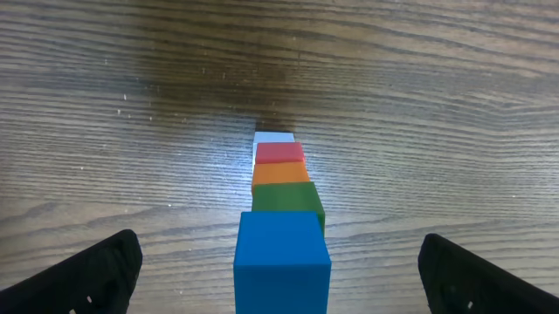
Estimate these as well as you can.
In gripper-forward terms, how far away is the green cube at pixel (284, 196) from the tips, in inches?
1.0 in
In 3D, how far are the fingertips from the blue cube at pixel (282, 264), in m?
0.012 m
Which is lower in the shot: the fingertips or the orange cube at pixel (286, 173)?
the fingertips
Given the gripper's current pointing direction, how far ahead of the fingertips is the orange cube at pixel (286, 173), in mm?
43 mm
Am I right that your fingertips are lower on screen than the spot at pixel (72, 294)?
no
